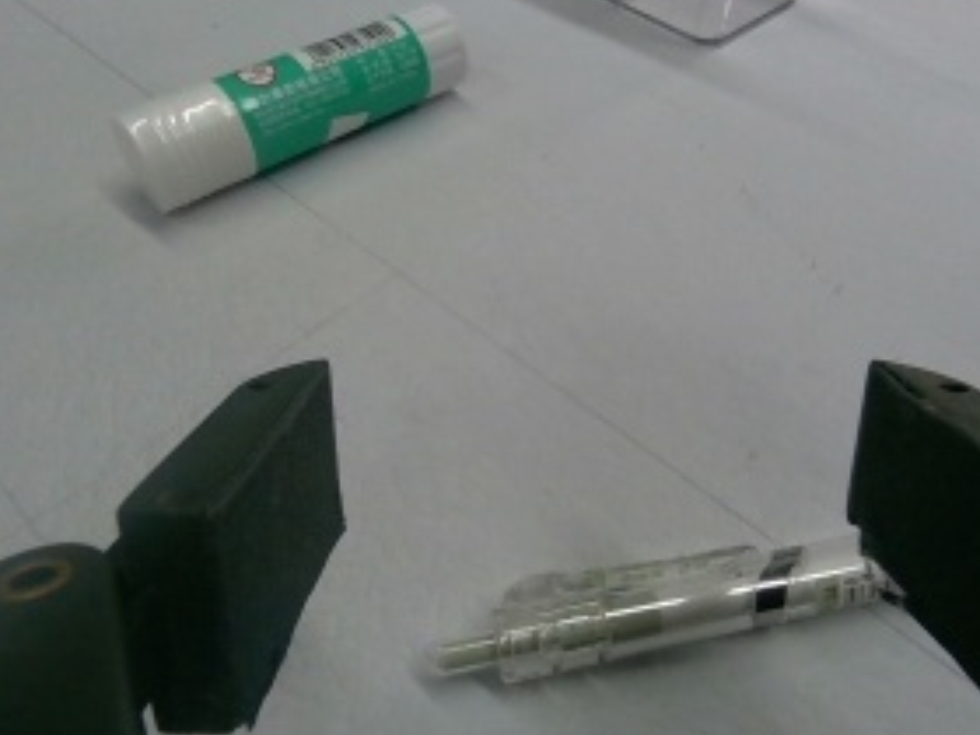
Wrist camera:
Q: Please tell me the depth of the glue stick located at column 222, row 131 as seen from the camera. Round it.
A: Roughly 19cm from the viewpoint.
